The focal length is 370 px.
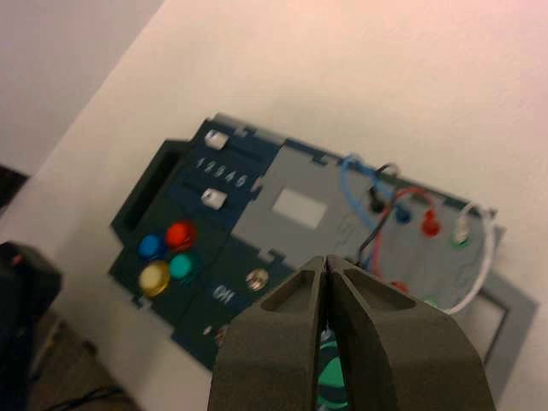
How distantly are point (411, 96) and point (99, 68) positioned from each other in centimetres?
56.2

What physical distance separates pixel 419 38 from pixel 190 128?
0.34m

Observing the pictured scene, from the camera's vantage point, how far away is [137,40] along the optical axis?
0.71 meters

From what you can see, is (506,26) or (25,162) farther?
(25,162)

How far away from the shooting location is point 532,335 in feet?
0.94

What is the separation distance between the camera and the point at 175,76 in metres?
0.62

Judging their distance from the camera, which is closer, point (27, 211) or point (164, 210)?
point (164, 210)

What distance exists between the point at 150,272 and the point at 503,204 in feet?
1.14

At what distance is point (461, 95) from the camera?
1.305ft

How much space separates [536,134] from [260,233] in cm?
29.5

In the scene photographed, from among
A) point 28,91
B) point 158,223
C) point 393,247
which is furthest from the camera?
point 28,91

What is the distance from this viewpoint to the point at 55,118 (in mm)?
670

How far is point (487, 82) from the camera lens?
390 mm

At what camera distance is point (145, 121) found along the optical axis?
606mm

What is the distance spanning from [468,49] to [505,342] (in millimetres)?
334

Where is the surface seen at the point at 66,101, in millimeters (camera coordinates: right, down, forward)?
(-363, -183, 671)

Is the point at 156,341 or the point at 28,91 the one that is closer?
the point at 156,341

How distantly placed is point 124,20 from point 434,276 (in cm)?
69.8

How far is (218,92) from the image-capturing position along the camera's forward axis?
22.19 inches

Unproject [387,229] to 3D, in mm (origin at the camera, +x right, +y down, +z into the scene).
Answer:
(92, 20, 289)

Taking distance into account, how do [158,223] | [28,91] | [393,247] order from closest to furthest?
[393,247] < [158,223] < [28,91]

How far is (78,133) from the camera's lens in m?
0.67

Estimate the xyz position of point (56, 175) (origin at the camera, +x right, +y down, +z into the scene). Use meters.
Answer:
(-0.364, -0.050, 0.644)
